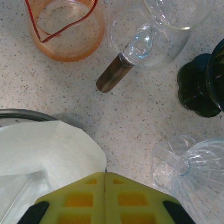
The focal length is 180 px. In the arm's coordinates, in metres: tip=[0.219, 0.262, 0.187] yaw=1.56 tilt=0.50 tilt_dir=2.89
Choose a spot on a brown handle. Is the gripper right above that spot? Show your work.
Brown handle: pixel (113, 77)
Going straight down, the gripper lands at: (88, 141)
Gap right in the image ≈ 0.025 m
Gap up in the image ≈ 0.079 m
Image right, in the arm's axes = (cos(yaw), sin(yaw)) = (cos(1.56), sin(1.56)) = (0.011, 1.000)
Image up, in the arm's axes = (-sin(yaw), cos(yaw)) = (-1.000, 0.011)
Move = gap right * image right + gap up * image up = 0.025 * (0.011, 1.000) + 0.079 * (-1.000, 0.011) = (-0.079, 0.026) m
Goal = tip + move = (0.219, 0.262) + (-0.079, 0.026) = (0.140, 0.288) m
Length of the move = sqrt((-0.079)^2 + 0.026^2) = 0.083 m
Lined up (within 0.02 m)? 0.083 >= 0.02, so no
